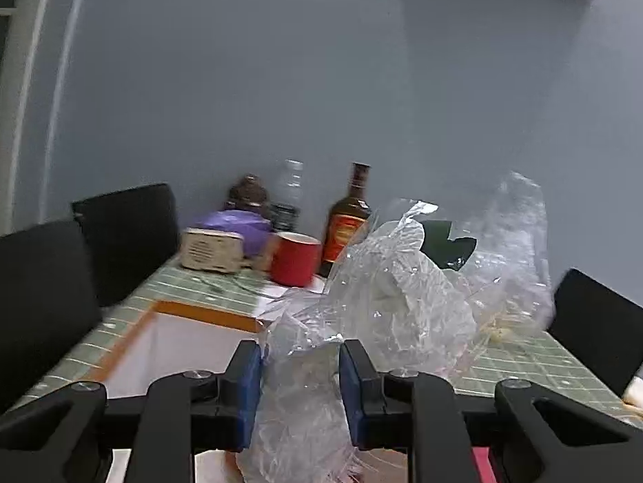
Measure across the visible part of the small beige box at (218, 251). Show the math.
Real span ~ 12.1 cm
Edges: (180, 247), (244, 255)
Apparent span = sqrt((244 - 180)**2 + (255 - 247)**2) = 64 px
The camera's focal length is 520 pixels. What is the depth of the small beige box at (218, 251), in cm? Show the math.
Distance = focal length * real span / apparent span = 520 * 12.1 / 64 = 98.3 cm
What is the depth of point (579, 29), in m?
1.15
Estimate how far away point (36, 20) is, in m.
1.15
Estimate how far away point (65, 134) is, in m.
1.22
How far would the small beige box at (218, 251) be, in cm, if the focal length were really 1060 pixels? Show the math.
Distance = focal length * real span / apparent span = 1060 * 12.1 / 64 = 200.4 cm
